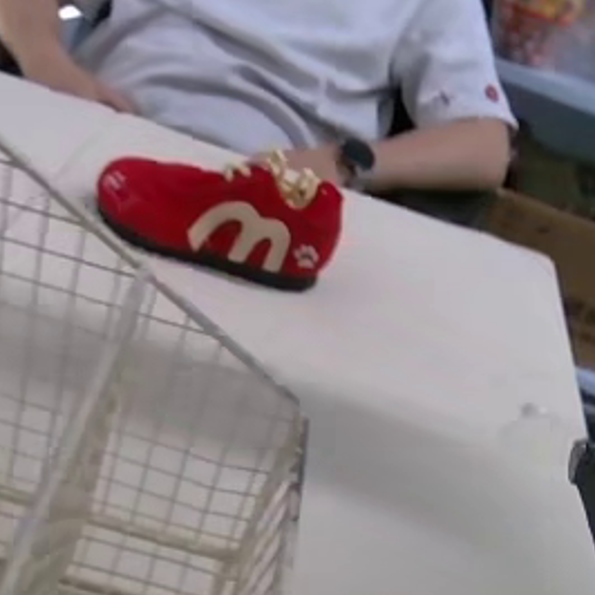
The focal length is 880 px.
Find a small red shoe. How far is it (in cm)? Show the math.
Location: (260, 222)
Edges: (103, 171), (337, 239)
Span in pixels = √((337 - 103)² + (239 - 171)²) = 244 px
Actual span ≈ 16.2 cm
Distance = focal length · actual span / span in pixels = 880 · 16.2 / 244 = 58.4 cm
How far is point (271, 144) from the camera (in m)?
1.04
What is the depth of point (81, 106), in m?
0.74
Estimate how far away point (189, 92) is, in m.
1.04
